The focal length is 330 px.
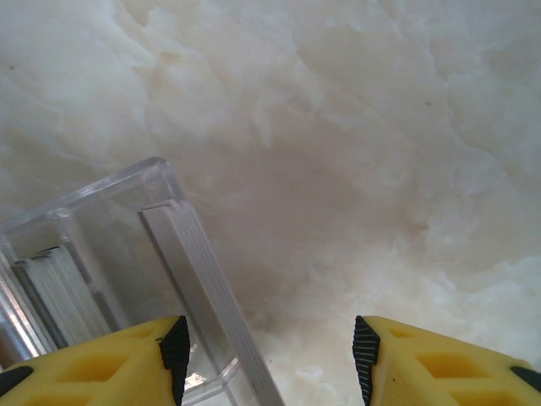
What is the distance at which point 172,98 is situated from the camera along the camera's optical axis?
13.9cm

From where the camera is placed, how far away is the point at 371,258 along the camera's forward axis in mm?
159

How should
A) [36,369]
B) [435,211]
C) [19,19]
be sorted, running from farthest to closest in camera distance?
1. [435,211]
2. [19,19]
3. [36,369]

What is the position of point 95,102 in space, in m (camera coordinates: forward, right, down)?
(0.136, -0.072, -0.043)

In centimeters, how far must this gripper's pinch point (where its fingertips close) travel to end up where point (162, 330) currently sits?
3.0

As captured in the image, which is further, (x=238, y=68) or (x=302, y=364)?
(x=302, y=364)

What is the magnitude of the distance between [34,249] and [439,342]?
0.15 metres

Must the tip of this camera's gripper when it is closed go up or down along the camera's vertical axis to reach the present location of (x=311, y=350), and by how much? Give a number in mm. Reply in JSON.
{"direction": "down", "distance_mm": 35}

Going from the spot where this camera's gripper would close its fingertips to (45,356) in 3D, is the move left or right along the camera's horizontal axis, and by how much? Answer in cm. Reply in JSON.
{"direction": "left", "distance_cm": 4.8}

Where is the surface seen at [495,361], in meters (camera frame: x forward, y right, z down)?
(0.065, 0.044, 0.031)

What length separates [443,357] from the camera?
0.07 m

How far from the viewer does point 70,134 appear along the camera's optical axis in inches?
5.36

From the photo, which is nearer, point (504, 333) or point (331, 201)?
point (331, 201)

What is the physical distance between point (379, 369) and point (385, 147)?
10.5cm

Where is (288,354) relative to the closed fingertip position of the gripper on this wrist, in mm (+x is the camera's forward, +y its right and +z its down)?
(67, 8, 36)

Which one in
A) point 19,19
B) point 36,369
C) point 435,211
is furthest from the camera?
point 435,211

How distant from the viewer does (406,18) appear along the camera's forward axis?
0.15 metres

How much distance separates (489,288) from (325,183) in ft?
0.34

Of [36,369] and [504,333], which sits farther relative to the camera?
[504,333]

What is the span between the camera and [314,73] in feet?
0.47

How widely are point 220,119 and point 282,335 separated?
10.4 centimetres

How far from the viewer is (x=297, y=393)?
16.4cm

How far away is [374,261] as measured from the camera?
0.523 feet

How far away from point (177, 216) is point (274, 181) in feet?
0.15

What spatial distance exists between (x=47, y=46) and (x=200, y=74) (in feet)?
0.20

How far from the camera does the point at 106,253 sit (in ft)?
0.47

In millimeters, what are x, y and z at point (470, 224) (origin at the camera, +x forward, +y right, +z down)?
(163, 99, 9)
